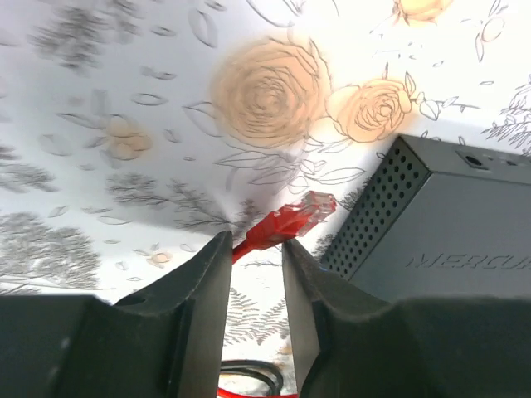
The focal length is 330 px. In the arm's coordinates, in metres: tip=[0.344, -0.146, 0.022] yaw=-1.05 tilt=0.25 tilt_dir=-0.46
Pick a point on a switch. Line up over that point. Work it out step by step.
Switch: pixel (440, 236)
Going straight down, the gripper lands at: (255, 241)
Gap right in the picture ≈ 0.077 m
Gap up in the picture ≈ 0.008 m
Picture right, in the arm's axes = (cos(yaw), sin(yaw)) = (cos(-1.05), sin(-1.05)) = (0.498, -0.867)
Picture up, in the arm's axes = (-sin(yaw), cos(yaw)) = (0.867, 0.498)
Move = gap right · picture right + gap up · picture up = 0.077 · (0.498, -0.867) + 0.008 · (0.867, 0.498) = (0.045, -0.063) m
Target = tip + move = (0.344, -0.146) + (0.045, -0.063) = (0.389, -0.209) m
Length of the move = √(0.045² + (-0.063)²) = 0.077 m
Lined up before the move (within 0.02 m)? 0.077 ≥ 0.02, so no
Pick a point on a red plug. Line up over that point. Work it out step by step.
Red plug: pixel (292, 217)
Going straight down, the gripper lands at: (255, 241)
Gap right in the picture ≈ 0.011 m
Gap up in the picture ≈ 0.026 m
Picture right, in the arm's axes = (cos(yaw), sin(yaw)) = (cos(-1.05), sin(-1.05)) = (0.498, -0.867)
Picture up, in the arm's axes = (-sin(yaw), cos(yaw)) = (0.867, 0.498)
Move = gap right · picture right + gap up · picture up = 0.011 · (0.498, -0.867) + 0.026 · (0.867, 0.498) = (0.028, 0.003) m
Target = tip + move = (0.344, -0.146) + (0.028, 0.003) = (0.372, -0.143) m
Length of the move = √(0.028² + 0.003²) = 0.028 m
Lined up before the move (within 0.02 m)? 0.028 ≥ 0.02, so no
